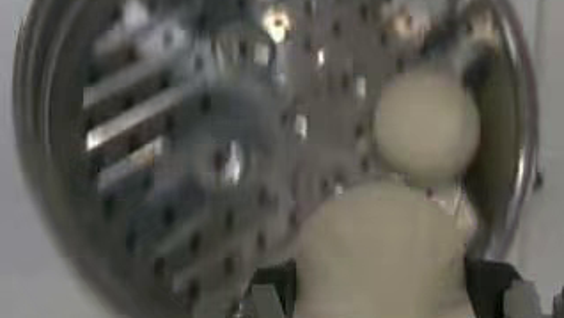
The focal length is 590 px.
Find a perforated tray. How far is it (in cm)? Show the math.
Pixel: (211, 121)
Opposite edges: (19, 142), (508, 1)
Size in the image = sqrt((508 - 19)^2 + (142 - 1)^2) = 509 px
Actual size ≈ 29.7 cm
Depth = focal length * actual size / size in the image = 590 * 29.7 / 509 = 34.4 cm
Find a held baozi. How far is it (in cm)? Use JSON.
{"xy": [383, 256], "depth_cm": 22.9}
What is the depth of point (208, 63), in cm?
37.0
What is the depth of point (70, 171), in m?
0.329
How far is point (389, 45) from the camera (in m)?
0.417
